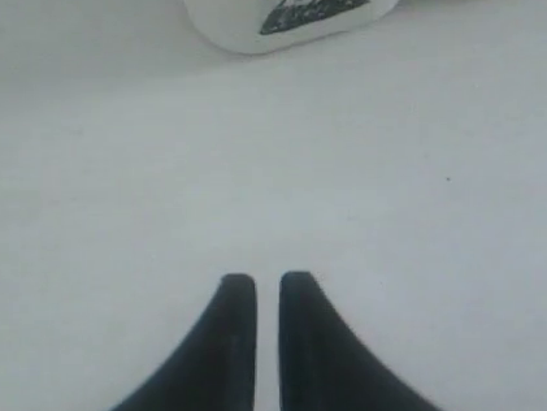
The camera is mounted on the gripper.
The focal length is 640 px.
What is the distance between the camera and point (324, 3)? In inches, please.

16.2

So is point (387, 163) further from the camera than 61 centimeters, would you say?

No.

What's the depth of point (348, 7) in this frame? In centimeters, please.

42.6

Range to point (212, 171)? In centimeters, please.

43.7

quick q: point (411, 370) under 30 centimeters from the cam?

No.

